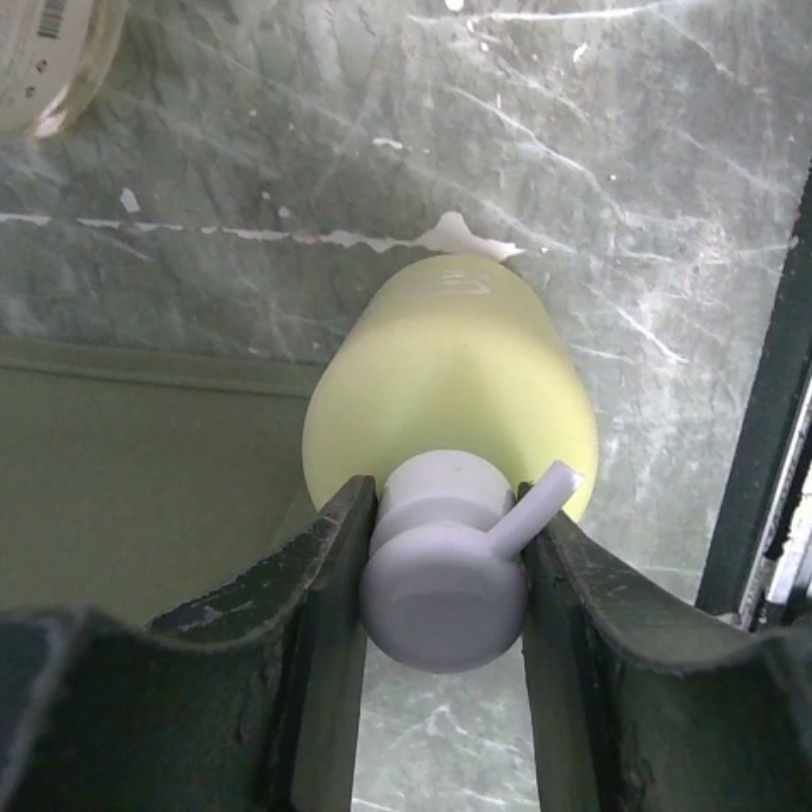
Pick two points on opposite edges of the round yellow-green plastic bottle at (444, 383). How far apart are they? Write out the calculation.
Real size ≈ 6.5 cm
Opposite edges: (321, 378), (585, 390)
Apparent size = √((585 - 321)² + (390 - 378)²) = 264 px
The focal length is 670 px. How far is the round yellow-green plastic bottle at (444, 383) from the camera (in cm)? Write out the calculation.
Distance = focal length × real size / apparent size = 670 × 6.5 / 264 = 16.5 cm
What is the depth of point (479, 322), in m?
0.158
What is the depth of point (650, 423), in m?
0.284
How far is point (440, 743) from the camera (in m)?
0.365
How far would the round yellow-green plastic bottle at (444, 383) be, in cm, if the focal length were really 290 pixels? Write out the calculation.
Distance = focal length × real size / apparent size = 290 × 6.5 / 264 = 7.1 cm
